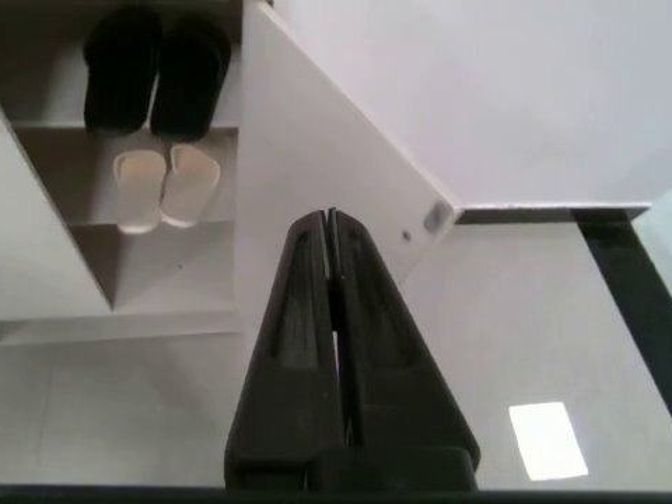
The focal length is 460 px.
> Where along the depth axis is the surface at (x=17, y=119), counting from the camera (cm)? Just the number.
56.3
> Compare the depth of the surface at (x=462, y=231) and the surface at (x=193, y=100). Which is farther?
surface at (x=462, y=231)
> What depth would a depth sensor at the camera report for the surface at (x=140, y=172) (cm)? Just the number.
80.4
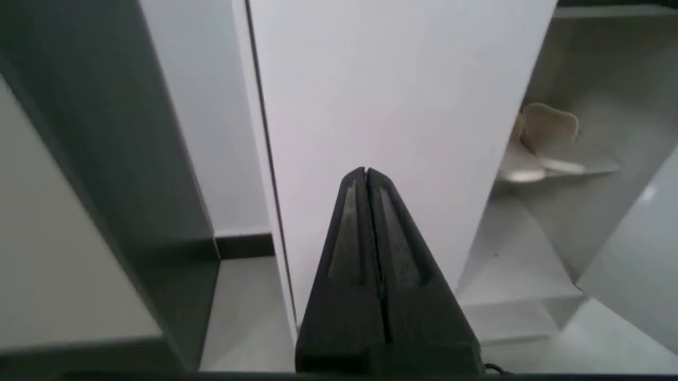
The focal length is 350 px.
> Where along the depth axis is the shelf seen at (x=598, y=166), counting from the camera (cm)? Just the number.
42.1
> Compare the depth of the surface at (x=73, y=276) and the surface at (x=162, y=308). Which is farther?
surface at (x=162, y=308)
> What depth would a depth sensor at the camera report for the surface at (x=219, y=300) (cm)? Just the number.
62.4
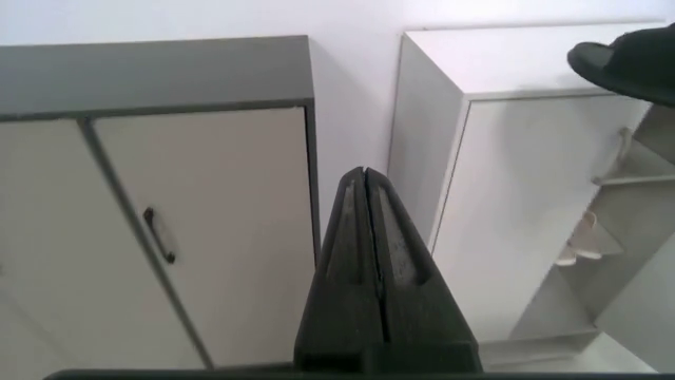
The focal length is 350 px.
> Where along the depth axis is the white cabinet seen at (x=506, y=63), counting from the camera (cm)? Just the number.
41.7
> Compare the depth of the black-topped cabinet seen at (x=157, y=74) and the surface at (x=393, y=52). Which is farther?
surface at (x=393, y=52)
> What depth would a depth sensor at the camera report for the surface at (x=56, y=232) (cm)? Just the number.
40.9
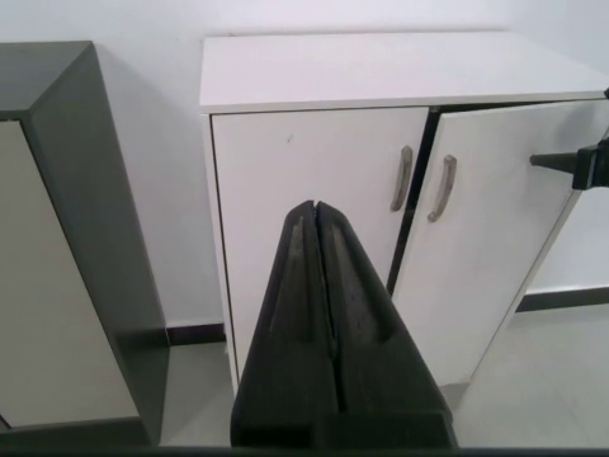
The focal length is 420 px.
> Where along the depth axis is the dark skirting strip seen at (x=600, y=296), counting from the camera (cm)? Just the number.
106.2
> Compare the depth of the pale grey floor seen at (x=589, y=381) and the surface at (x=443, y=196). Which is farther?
pale grey floor seen at (x=589, y=381)
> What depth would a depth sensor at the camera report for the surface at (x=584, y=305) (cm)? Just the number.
105.8
